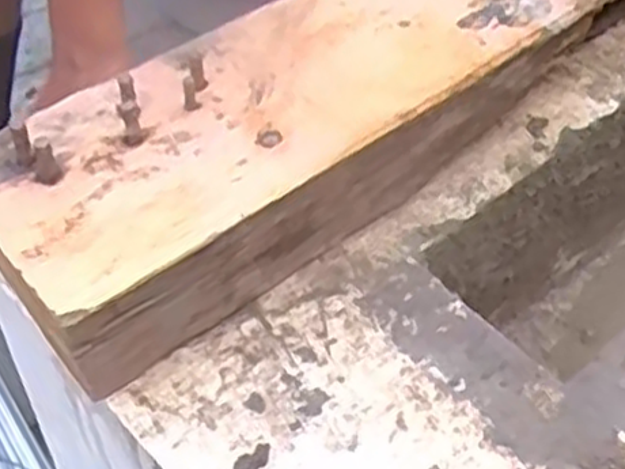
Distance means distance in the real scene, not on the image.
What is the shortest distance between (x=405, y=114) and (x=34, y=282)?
0.643ft

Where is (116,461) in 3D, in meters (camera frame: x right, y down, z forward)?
(-0.101, 0.117, 0.481)

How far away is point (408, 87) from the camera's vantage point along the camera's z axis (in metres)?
0.471

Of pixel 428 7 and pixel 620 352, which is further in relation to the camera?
pixel 620 352

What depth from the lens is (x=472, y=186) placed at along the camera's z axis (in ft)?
1.694

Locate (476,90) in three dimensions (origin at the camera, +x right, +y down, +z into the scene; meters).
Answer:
(0.090, -0.079, 0.496)

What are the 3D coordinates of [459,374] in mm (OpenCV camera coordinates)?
(69, 66, 427)

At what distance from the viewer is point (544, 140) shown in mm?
545

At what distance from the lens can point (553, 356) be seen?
0.700 meters

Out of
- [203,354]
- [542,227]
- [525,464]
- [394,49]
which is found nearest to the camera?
[525,464]

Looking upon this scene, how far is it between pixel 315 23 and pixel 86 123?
0.147 m

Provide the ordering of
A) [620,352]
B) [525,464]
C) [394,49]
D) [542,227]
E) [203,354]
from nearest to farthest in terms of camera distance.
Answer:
[525,464] < [203,354] < [394,49] < [542,227] < [620,352]

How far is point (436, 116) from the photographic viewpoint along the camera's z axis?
0.479m

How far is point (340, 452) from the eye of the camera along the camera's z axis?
40.2 cm

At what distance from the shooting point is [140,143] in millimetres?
448

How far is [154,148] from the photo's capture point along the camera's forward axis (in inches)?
17.50

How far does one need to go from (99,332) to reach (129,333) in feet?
0.060

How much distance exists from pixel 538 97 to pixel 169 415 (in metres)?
0.315

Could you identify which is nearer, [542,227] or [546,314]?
[542,227]

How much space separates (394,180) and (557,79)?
6.90 inches

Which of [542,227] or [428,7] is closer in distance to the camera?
[428,7]

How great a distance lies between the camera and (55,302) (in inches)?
14.93

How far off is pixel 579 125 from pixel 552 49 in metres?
0.054
